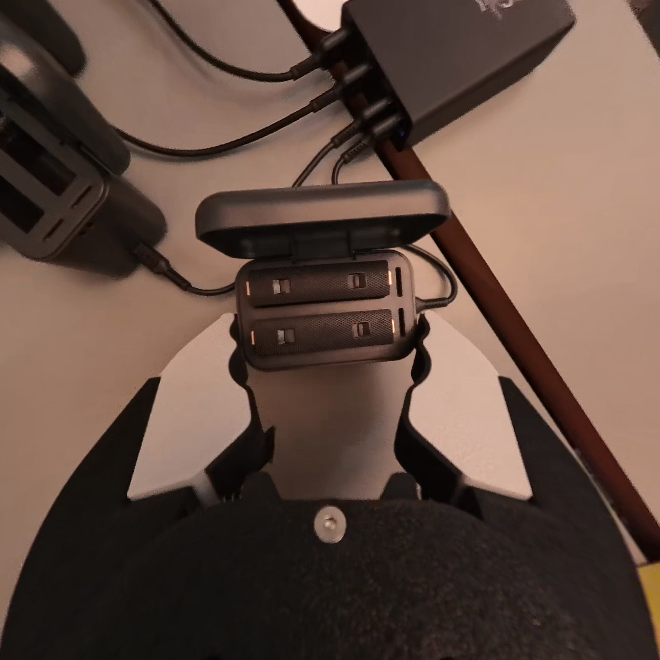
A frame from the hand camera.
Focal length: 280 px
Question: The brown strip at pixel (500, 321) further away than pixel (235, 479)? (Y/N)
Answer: Y

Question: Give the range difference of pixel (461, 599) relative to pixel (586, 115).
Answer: -12.7cm

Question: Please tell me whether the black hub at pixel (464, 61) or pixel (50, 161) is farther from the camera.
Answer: The black hub at pixel (464, 61)

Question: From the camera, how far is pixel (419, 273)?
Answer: 16.8cm

